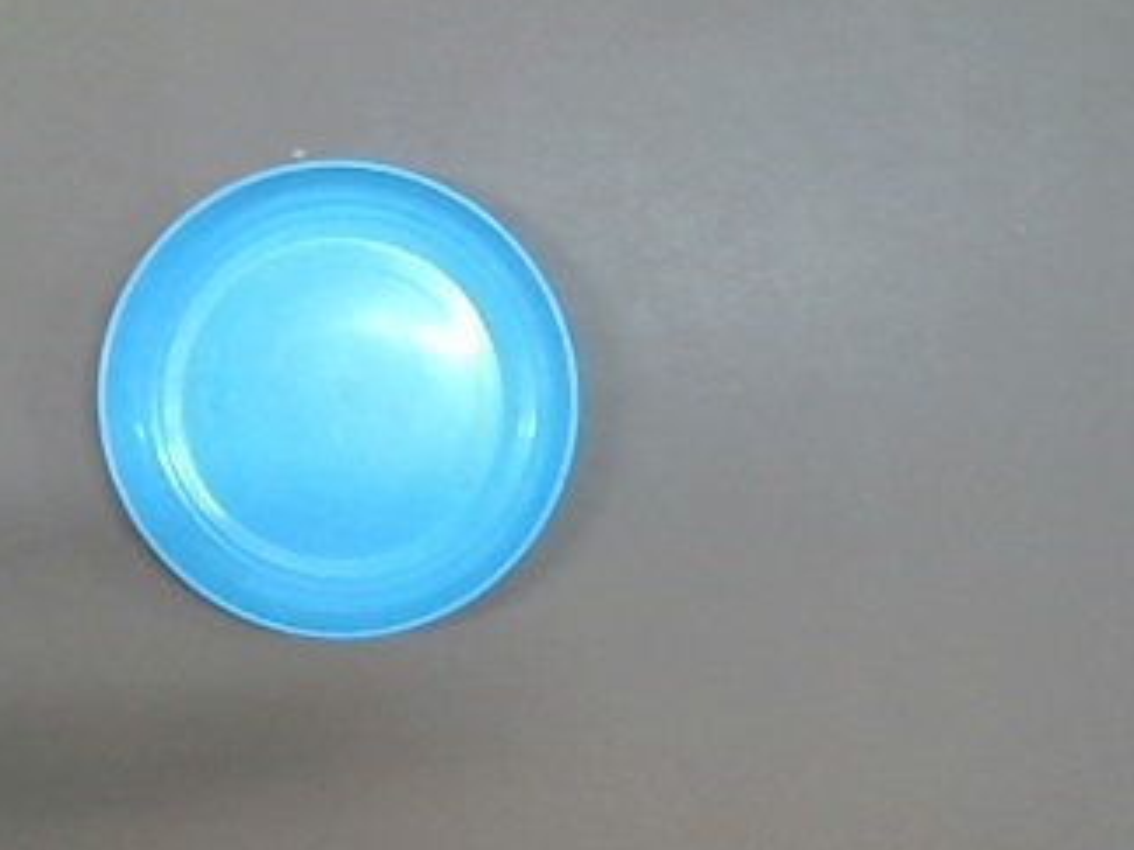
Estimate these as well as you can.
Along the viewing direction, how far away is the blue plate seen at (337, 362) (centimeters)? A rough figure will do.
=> 58 centimeters.
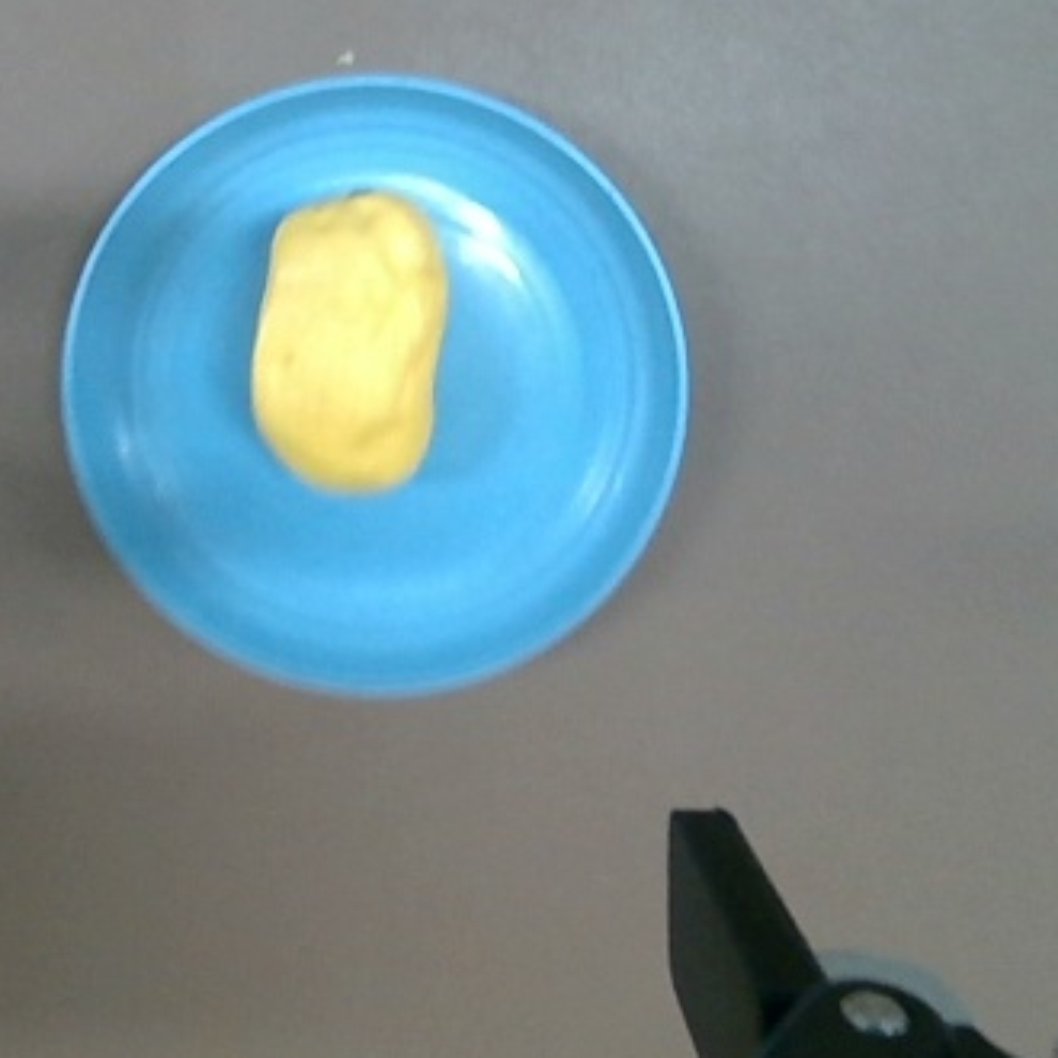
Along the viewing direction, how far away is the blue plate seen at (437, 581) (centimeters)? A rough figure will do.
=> 42 centimeters.
